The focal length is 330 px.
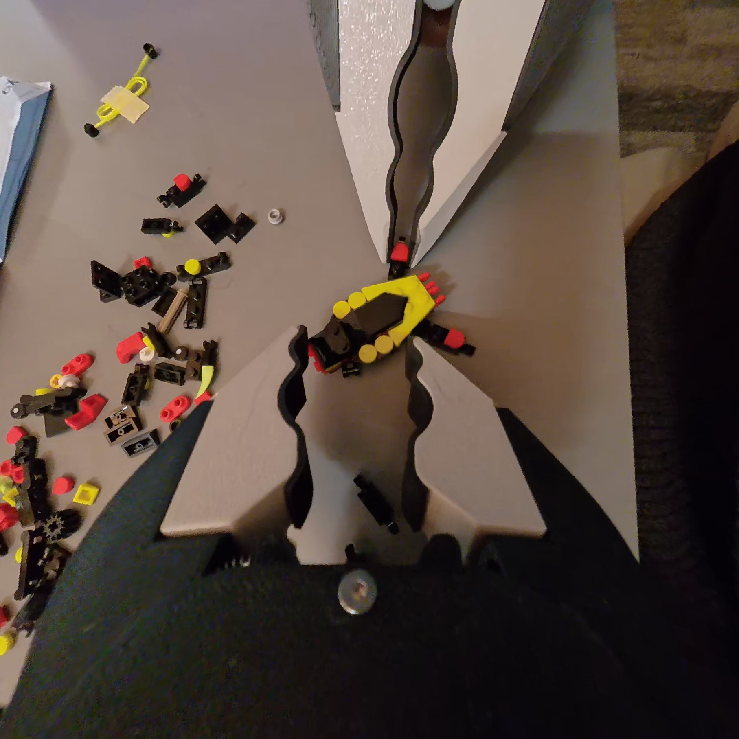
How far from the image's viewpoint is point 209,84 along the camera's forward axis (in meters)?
0.21

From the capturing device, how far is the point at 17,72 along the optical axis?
0.23 meters

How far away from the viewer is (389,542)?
0.14 m

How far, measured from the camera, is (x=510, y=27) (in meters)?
0.10

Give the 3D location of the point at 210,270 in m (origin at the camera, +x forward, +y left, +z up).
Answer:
(0.177, 0.087, 0.054)

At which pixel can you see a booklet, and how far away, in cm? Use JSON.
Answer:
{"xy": [2, 167], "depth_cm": 19.4}

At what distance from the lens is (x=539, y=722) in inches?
1.55

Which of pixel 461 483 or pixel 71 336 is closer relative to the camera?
pixel 461 483

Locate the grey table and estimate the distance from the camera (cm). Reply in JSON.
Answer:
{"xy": [523, 358], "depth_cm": 15.5}

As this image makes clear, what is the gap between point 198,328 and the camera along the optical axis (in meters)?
0.17

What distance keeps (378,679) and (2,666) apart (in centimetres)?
21.9

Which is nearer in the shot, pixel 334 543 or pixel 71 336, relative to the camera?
pixel 334 543

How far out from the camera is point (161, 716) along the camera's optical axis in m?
0.04

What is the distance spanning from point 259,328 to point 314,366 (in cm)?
3.6

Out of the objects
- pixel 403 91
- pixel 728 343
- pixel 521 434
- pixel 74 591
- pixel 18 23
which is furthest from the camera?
pixel 18 23

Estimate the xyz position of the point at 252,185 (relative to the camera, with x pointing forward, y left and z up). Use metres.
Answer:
(0.188, 0.068, 0.107)

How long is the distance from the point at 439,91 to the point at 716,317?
0.598 feet

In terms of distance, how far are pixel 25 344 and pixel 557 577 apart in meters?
0.26

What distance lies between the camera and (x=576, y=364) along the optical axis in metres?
0.15
